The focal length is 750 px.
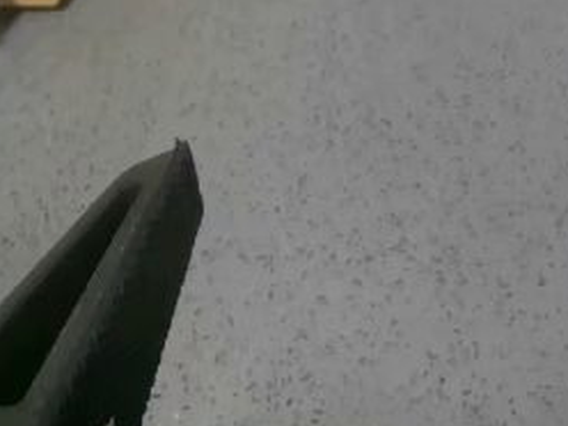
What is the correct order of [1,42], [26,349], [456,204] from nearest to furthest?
[26,349], [456,204], [1,42]

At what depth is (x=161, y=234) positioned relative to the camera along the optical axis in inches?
4.29

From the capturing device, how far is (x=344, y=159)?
0.385 metres

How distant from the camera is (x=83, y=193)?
1.285ft

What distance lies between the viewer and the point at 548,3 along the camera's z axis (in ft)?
1.534

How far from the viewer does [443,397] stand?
28.3cm

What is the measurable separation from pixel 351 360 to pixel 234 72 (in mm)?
213

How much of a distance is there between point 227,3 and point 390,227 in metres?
0.230

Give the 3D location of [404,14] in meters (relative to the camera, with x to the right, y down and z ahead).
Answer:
(0.079, -0.128, 0.475)

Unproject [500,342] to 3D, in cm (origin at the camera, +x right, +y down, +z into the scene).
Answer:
(8.9, 5.3, 29.7)

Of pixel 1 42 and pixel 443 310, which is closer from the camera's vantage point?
pixel 443 310

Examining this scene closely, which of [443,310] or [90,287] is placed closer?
[90,287]

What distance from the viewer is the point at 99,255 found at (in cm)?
10.3

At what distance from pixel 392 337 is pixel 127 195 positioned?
0.213 meters

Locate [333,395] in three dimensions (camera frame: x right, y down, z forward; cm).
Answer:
(2.0, 7.1, 29.2)

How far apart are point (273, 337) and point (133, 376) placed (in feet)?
0.715

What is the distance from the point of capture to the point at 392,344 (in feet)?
0.996

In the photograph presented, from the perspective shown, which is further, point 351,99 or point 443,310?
point 351,99

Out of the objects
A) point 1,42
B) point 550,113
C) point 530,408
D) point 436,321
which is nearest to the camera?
point 530,408

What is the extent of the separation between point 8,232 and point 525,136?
26.1cm

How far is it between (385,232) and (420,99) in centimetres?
10.2

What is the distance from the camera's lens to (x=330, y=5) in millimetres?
490

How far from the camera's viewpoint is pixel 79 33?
1.631ft
